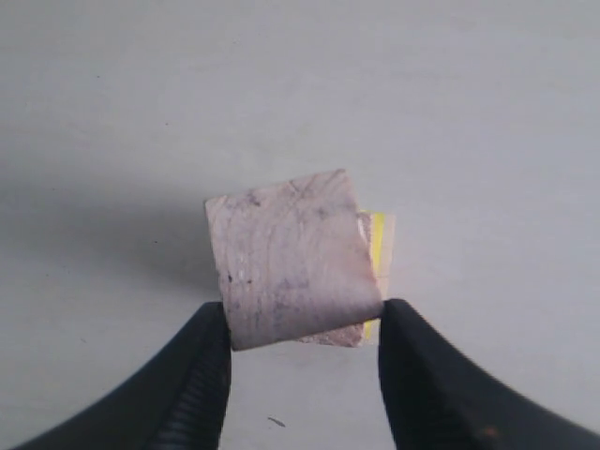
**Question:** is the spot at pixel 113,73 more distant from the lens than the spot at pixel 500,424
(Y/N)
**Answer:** Y

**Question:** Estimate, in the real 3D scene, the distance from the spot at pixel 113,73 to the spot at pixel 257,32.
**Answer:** 12.9 cm

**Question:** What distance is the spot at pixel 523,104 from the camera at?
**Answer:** 35.8 cm

